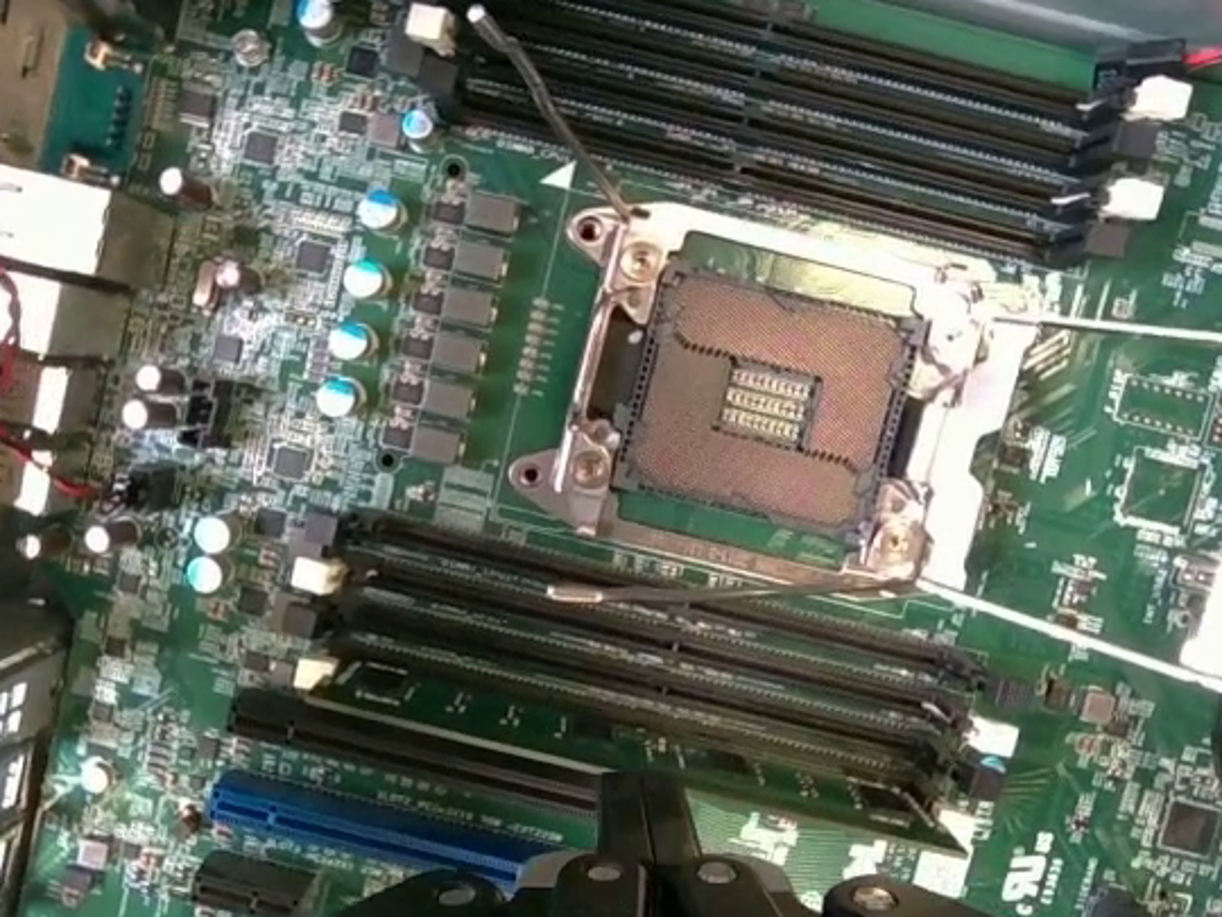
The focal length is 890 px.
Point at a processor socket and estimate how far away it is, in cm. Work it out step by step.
Location: (770, 392)
Opposite edges: (584, 348), (976, 444)
Size in the image = √((976 − 584)² + (444 − 348)²) = 404 px
Physical size ≈ 8.6 cm
Distance from the camera = focal length × physical size ÷ size in the image = 890 × 8.6 ÷ 404 = 18.9 cm
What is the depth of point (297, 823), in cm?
19.8
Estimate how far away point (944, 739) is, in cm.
19.7
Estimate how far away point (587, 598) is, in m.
0.202
